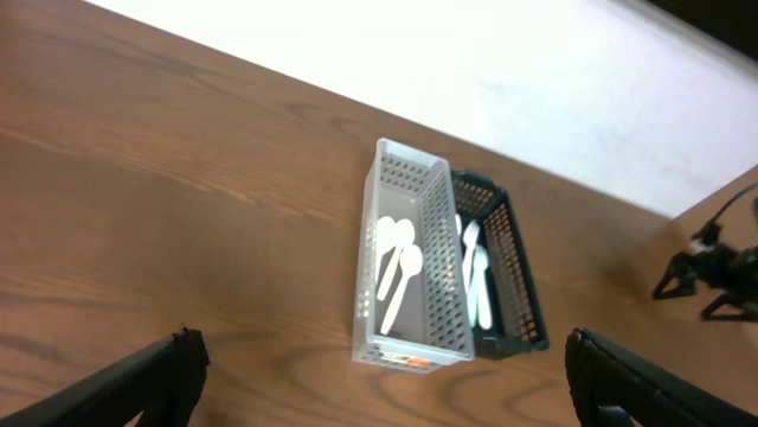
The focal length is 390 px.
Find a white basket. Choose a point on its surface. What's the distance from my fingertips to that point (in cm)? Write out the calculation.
Where the fingertips would meet: at (377, 350), depth ≈ 9.5 cm
White basket: at (404, 179), depth ≈ 66.0 cm
Forward = object depth - fingertip depth = 66.0 - 9.5 = 56.5 cm
Right of the fingertips ≈ 4.0 cm
Down from the fingertips ≈ -9.2 cm
Straight-line distance = √(forward² + right² + down²) = √(56.5² + 4.0² + (-9.2)²) = 57.4 cm
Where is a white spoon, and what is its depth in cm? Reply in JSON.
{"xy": [411, 259], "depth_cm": 58.5}
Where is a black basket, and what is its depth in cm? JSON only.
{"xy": [503, 244], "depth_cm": 62.1}
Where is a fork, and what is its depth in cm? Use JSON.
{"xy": [471, 229], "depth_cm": 67.9}
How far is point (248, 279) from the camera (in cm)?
47.5
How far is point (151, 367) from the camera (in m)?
0.074
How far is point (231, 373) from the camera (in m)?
0.403
